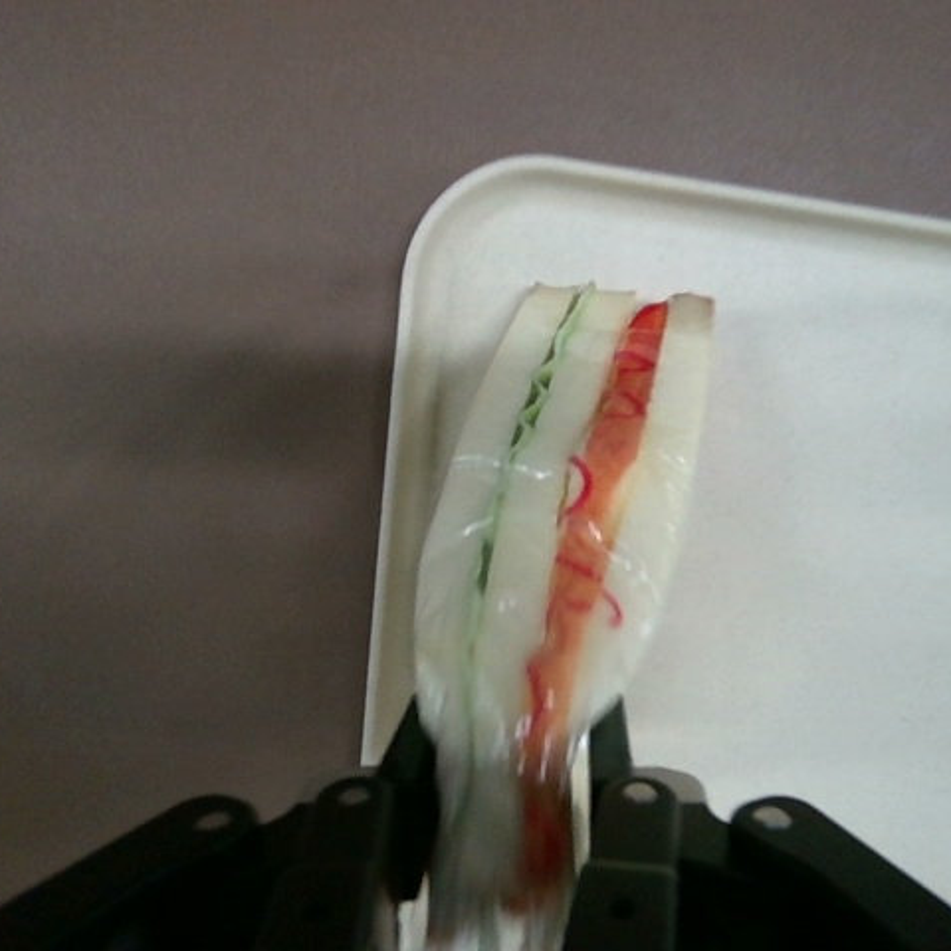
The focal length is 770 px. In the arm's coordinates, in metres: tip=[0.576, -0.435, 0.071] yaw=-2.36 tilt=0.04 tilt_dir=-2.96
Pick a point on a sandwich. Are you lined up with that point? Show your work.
Sandwich: pixel (569, 535)
Spot straight below the gripper: (520, 731)
Error right in the picture ≈ 0.010 m
Error up in the picture ≈ 0.046 m
Picture right, in the arm's axes = (cos(yaw), sin(yaw)) = (cos(-2.36), sin(-2.36)) = (-0.710, -0.704)
Picture up, in the arm's axes = (-sin(yaw), cos(yaw)) = (0.704, -0.710)
Move = error right × picture right + error up × picture up = 0.010 × (-0.710, -0.704) + 0.046 × (0.704, -0.710) = (0.025, -0.040) m
Target = tip + move = (0.576, -0.435) + (0.025, -0.040) = (0.601, -0.475) m
Distance to move = √(0.025² + (-0.040)²) = 0.047 m
Lined up (within 0.02 m)? 0.047 ≥ 0.02, so no
